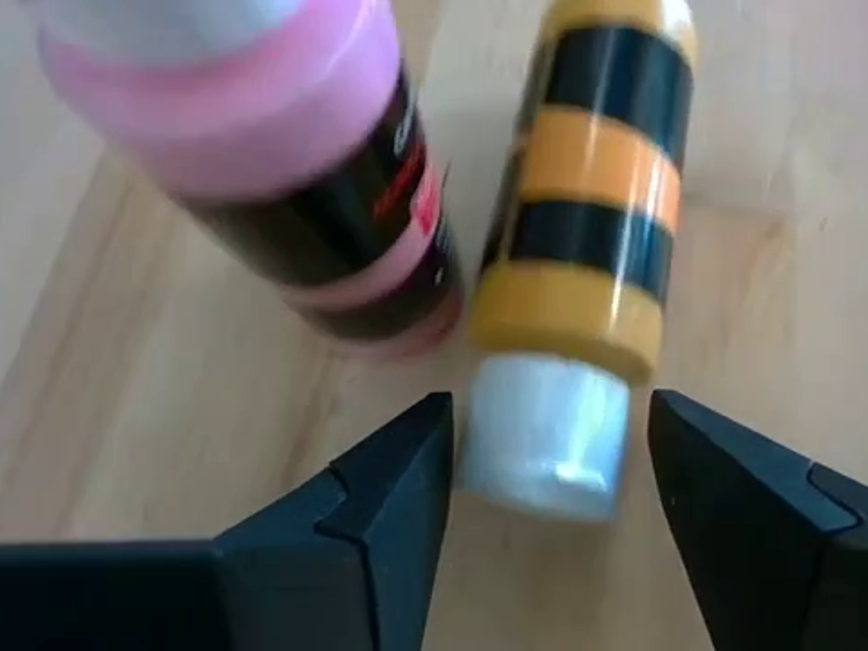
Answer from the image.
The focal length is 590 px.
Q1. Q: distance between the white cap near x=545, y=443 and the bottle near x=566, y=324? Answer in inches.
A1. 0.7

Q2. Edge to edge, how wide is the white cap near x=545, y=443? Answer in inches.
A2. 1.0

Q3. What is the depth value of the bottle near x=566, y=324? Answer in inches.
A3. 3.4

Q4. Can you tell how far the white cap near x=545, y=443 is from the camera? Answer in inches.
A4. 3.4

